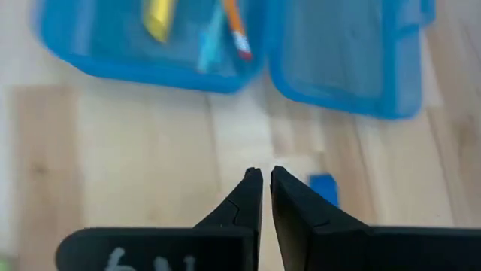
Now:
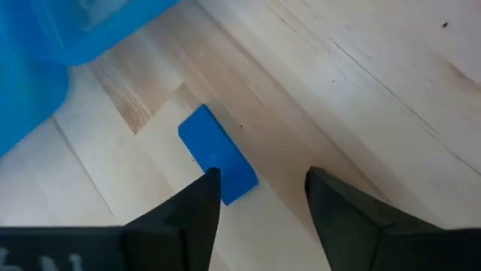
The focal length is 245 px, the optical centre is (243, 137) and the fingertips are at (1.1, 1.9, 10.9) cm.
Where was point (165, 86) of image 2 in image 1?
[311, 145]
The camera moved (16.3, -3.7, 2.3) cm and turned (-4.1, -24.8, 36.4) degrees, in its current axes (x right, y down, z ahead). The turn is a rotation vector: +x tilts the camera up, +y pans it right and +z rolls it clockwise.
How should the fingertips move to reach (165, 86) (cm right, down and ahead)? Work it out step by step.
In image 1: (311, 145)
Lens distortion: small
Without the rotation = (311, 145) rotated by (4.1, 24.8, -36.4) degrees = (425, 37)
Parallax in x = 425 − 165 = 260 px
Pixels from centre = 425 − 243 = 182 px
Depth = (focal length × move right − pixels from centre × move ahead) ÷ parallax = (245 × 16.3 − 182 × 2.3) ÷ 260 = (3993.5 − 418.6) ÷ 260 = 3574.9 ÷ 260 = 13.7 cm
Right of the camera = (x − centre x) × depth ÷ focal length = (165 − 243) × 13.7 ÷ 245 = -4.4 cm
Down from the camera = (y − centre y) × depth ÷ focal length = (86 − 137) × 13.7 ÷ 245 = -2.9 cm
Offset = (right, down, depth) − fingertips = (-4.4, -2.9, 13.7) − (1.1, 1.9, 10.9) = (-5.5, -4.8, 2.8) cm
Is that point where the fingertips would close? no
